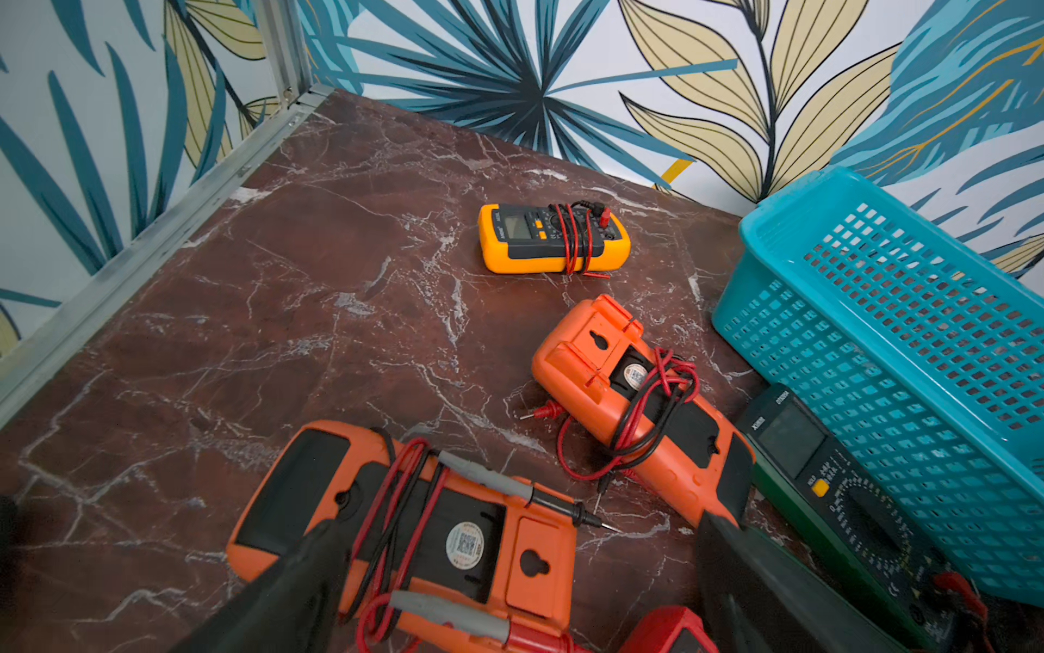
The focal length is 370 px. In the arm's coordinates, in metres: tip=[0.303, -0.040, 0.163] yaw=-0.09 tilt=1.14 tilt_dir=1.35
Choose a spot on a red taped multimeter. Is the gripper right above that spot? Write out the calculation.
Red taped multimeter: at (669, 631)
Going straight down, the gripper lands at: (460, 575)
Offset right in the image ≈ 0.105 m
Offset up in the image ≈ -0.022 m
Image right, in the arm's axes = (cos(yaw), sin(yaw)) = (cos(-0.09), sin(-0.09)) = (0.996, -0.090)
Image up, in the arm's axes = (-sin(yaw), cos(yaw)) = (0.090, 0.996)
Move = offset right × image right + offset up × image up = 0.105 × (0.996, -0.090) + (-0.022) × (0.090, 0.996) = (0.103, -0.031) m
Goal = tip + move = (0.303, -0.040) + (0.103, -0.031) = (0.406, -0.071) m
Distance to move = √(0.103² + (-0.031)²) = 0.108 m
Lined up (within 0.02 m)? 0.108 ≥ 0.02, so no
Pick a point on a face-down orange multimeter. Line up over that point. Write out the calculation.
Face-down orange multimeter: at (596, 370)
Going straight down, the gripper lands at: (460, 575)
Offset right in the image ≈ 0.077 m
Offset up in the image ≈ 0.106 m
Image right, in the arm's axes = (cos(yaw), sin(yaw)) = (cos(-0.09), sin(-0.09)) = (0.996, -0.090)
Image up, in the arm's axes = (-sin(yaw), cos(yaw)) = (0.090, 0.996)
Move = offset right × image right + offset up × image up = 0.077 × (0.996, -0.090) + 0.106 × (0.090, 0.996) = (0.086, 0.099) m
Goal = tip + move = (0.303, -0.040) + (0.086, 0.099) = (0.389, 0.059) m
Distance to move = √(0.086² + 0.099²) = 0.131 m
Lined up already (within 0.02 m)? 0.131 ≥ 0.02, so no
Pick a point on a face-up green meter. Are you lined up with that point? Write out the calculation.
Face-up green meter: at (875, 549)
Going straight down, the gripper lands at: (460, 575)
Offset right in the image ≈ 0.292 m
Offset up in the image ≈ 0.018 m
Image right, in the arm's axes = (cos(yaw), sin(yaw)) = (cos(-0.09), sin(-0.09)) = (0.996, -0.090)
Image up, in the arm's axes = (-sin(yaw), cos(yaw)) = (0.090, 0.996)
Move = offset right × image right + offset up × image up = 0.292 × (0.996, -0.090) + 0.018 × (0.090, 0.996) = (0.292, -0.008) m
Goal = tip + move = (0.303, -0.040) + (0.292, -0.008) = (0.595, -0.048) m
Distance to move = √(0.292² + (-0.008)²) = 0.292 m
Lined up (within 0.02 m)? 0.292 ≥ 0.02, so no
